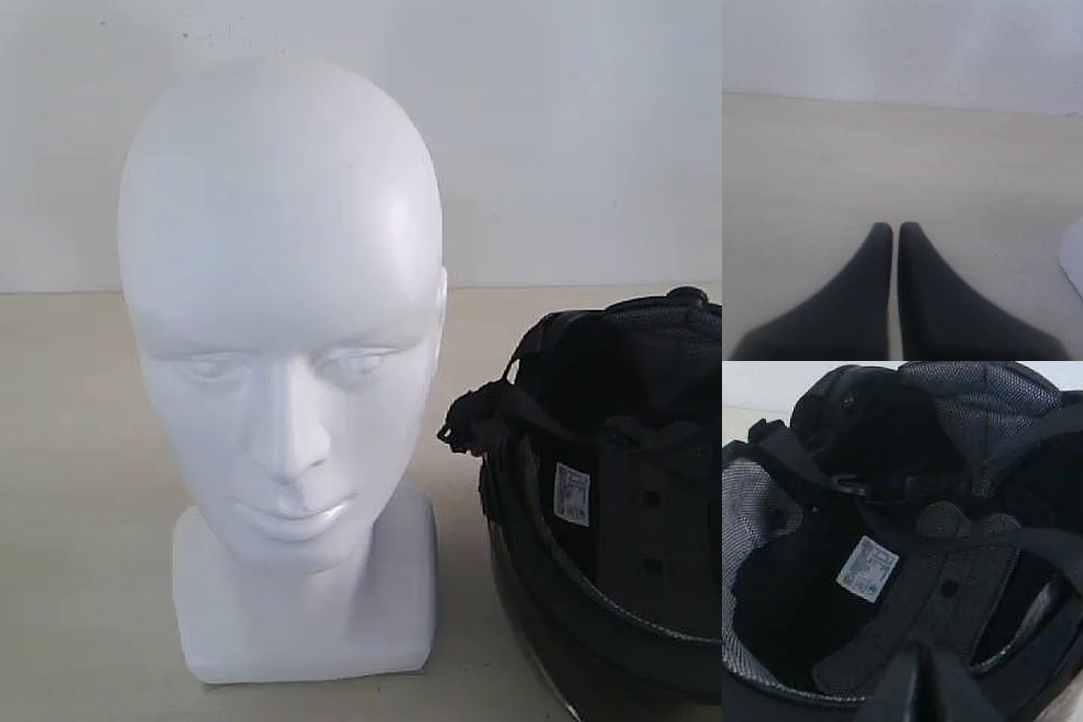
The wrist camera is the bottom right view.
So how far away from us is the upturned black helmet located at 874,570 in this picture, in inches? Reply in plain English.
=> It's roughly 14.9 in from the lens.
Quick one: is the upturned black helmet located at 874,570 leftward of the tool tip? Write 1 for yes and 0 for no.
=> 1
